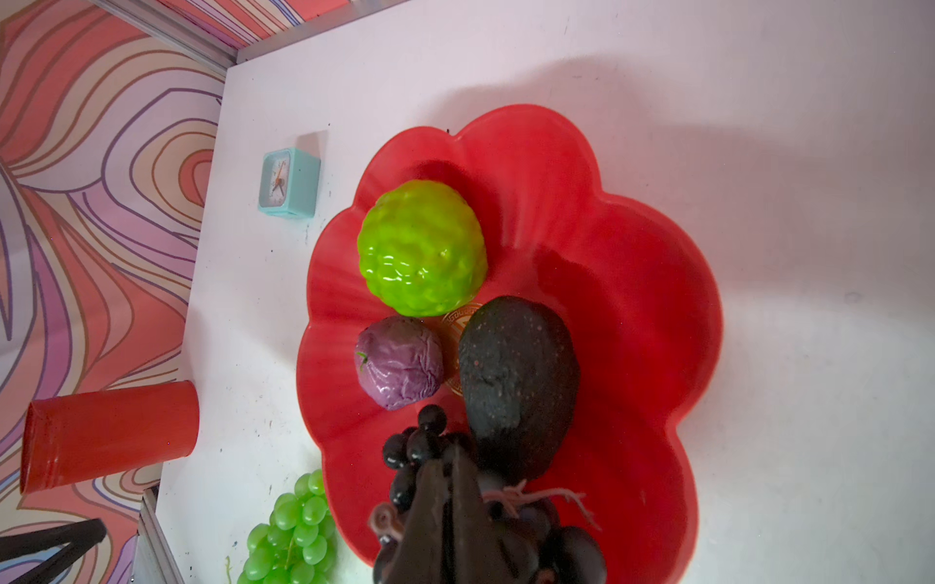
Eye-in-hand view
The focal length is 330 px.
[request] Where is the teal clock located with respect to the camera? Answer as x, y, z in centimeters, with axes x right, y down, z forward.
[reply] [-16.6, -11.8, 33.3]
[request] quick one: x, y, z of the black avocado from the camera in centimeters? axes x right, y down, z forward.
[reply] [2.8, 3.1, 13.5]
[request] pos of the bumpy lime-green ball relative to cam, x right, y down, z forward, in centimeters
[reply] [-1.8, -2.5, 17.3]
